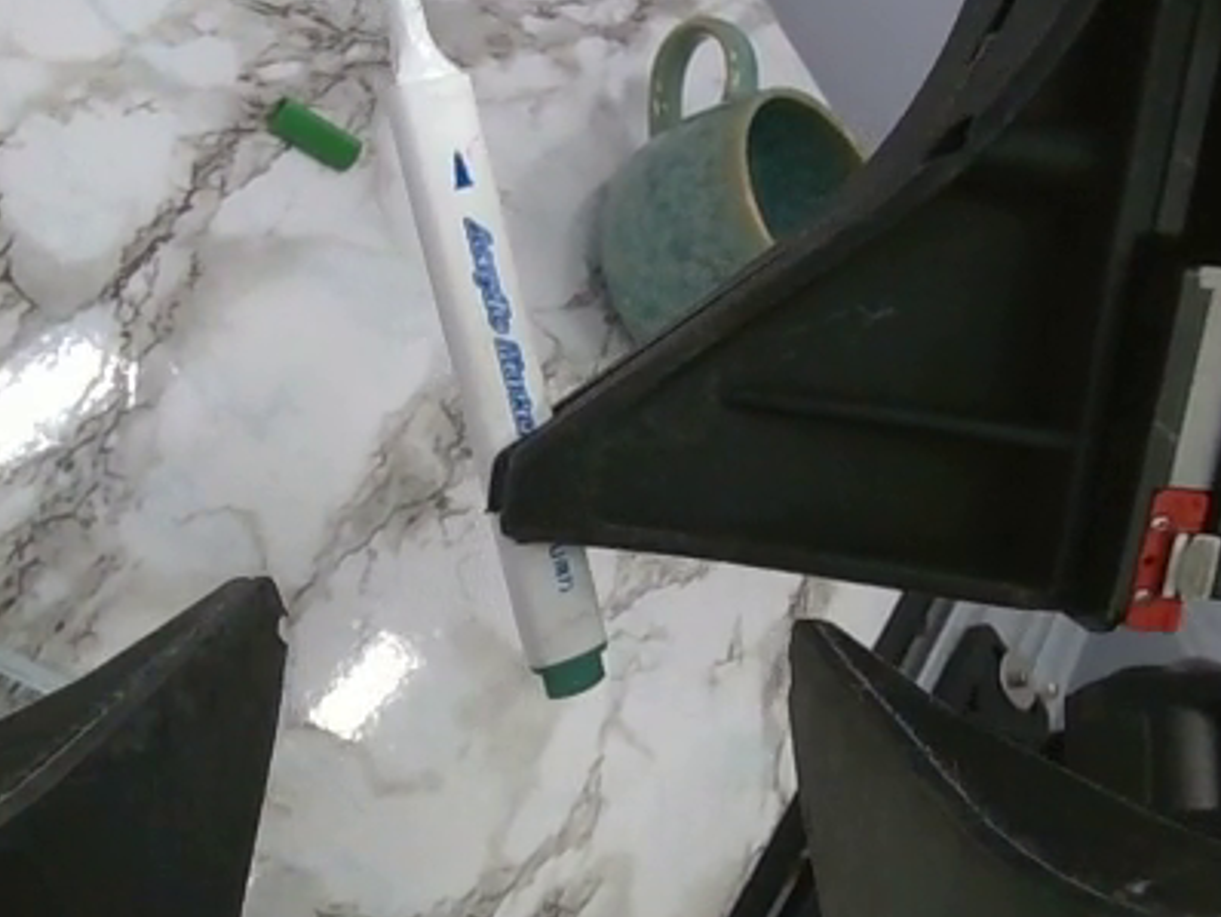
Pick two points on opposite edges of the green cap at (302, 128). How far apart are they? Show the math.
Actual span ≈ 3.0 cm
Endpoints: (274, 111), (353, 158)
Apparent span = sqrt((353 - 274)^2 + (158 - 111)^2) = 92 px
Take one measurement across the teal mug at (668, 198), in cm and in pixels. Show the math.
Actual span ≈ 9.2 cm
Endpoints: (603, 265), (778, 89)
Apparent span = sqrt((778 - 603)^2 + (265 - 89)^2) = 248 px
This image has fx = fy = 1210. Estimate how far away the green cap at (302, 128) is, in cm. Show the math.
Depth = focal length * actual span / apparent span = 1210 * 3.0 / 92 = 39.5 cm
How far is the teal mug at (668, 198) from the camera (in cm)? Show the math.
Depth = focal length * actual span / apparent span = 1210 * 9.2 / 248 = 44.9 cm
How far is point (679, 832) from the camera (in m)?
0.442
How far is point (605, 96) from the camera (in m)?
0.520
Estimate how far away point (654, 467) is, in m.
0.176
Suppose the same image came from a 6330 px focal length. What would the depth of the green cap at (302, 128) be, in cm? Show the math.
Depth = focal length * actual span / apparent span = 6330 * 3.0 / 92 = 206.4 cm
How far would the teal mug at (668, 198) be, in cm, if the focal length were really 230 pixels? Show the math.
Depth = focal length * actual span / apparent span = 230 * 9.2 / 248 = 8.5 cm
